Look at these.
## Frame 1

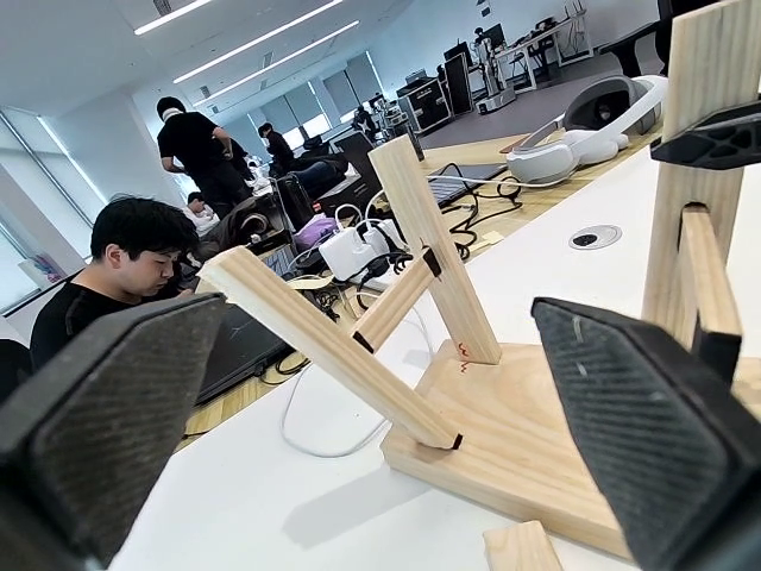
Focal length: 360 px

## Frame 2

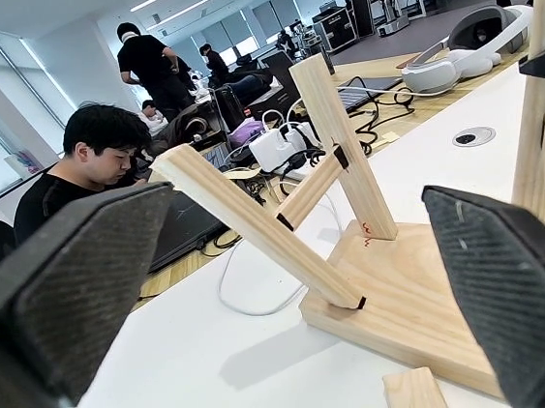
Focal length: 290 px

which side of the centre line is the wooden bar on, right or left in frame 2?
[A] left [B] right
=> [A] left
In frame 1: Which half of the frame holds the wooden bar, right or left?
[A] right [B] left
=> [B] left
